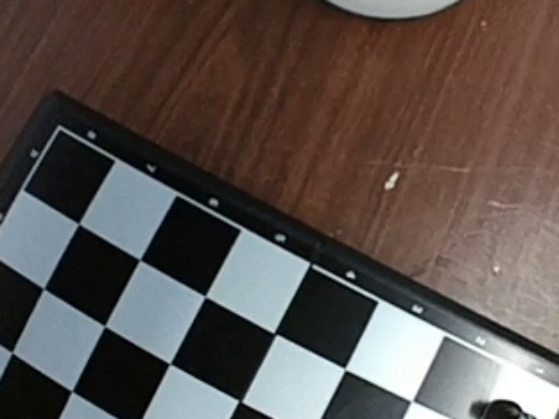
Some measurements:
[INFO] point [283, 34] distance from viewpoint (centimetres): 28.5
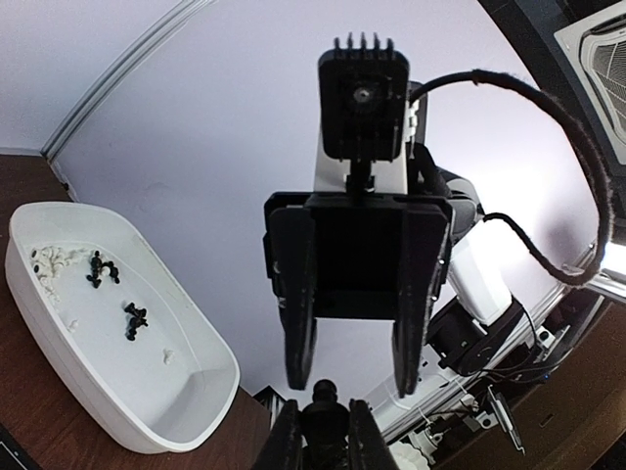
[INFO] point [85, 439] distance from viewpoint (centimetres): 24.2
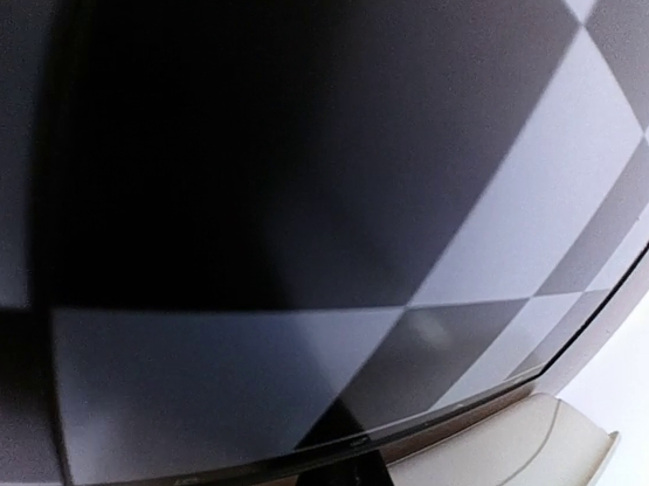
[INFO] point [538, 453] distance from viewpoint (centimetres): 18.6
